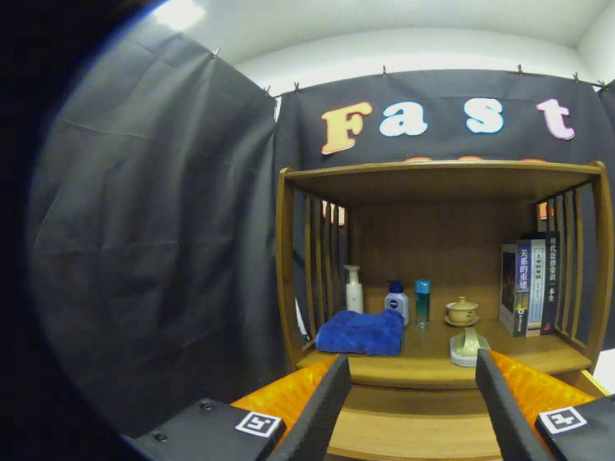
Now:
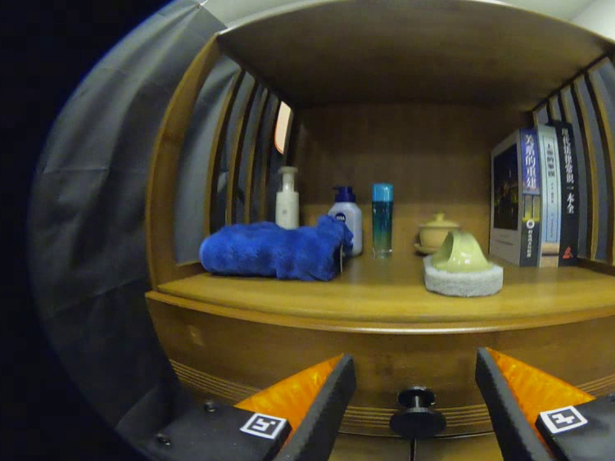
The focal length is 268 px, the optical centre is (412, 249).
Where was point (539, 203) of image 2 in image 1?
[527, 297]
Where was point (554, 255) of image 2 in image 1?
[537, 329]
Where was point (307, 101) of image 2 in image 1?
[358, 204]
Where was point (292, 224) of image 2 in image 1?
[360, 308]
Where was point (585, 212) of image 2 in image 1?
[561, 299]
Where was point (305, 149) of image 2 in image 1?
[360, 241]
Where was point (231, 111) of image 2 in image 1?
[311, 236]
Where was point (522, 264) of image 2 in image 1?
[514, 336]
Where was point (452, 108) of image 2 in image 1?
[471, 208]
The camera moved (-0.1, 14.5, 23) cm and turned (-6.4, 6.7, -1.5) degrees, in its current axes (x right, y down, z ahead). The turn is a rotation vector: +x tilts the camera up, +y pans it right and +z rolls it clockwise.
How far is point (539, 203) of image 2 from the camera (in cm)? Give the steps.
Match in image 1: (527, 297)
Lens distortion: too large to triangulate
Depth ≈ 36.8 cm
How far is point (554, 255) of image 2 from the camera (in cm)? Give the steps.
Match in image 1: (537, 329)
Lens distortion: too large to triangulate
Depth ≈ 37.6 cm
